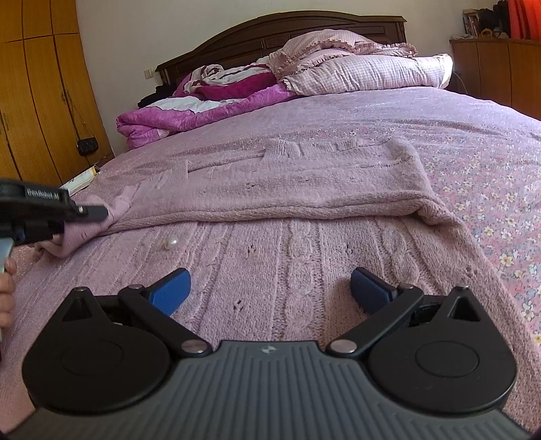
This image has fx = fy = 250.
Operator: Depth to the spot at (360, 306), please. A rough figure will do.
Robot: 11 centimeters
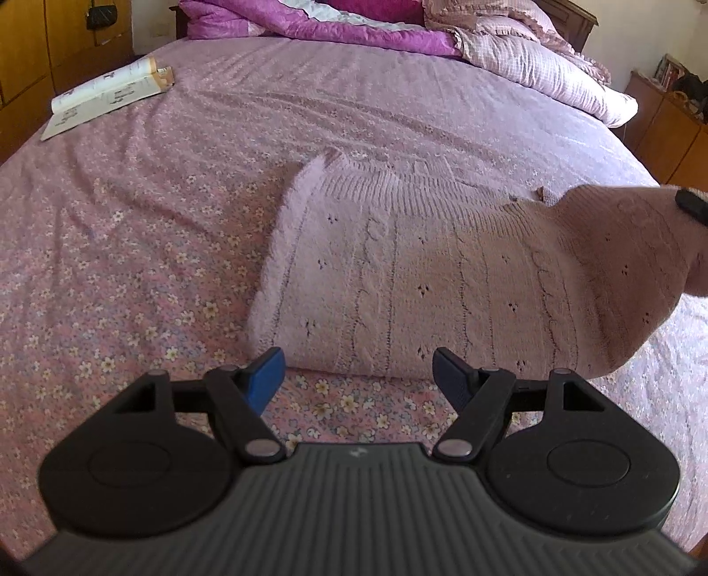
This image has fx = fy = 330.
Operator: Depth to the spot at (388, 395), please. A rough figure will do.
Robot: 20 centimeters
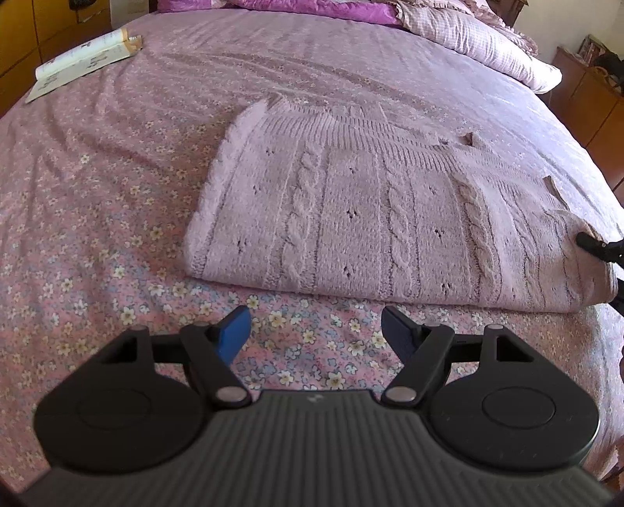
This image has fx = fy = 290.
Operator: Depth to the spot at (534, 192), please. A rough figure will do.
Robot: 32 centimeters
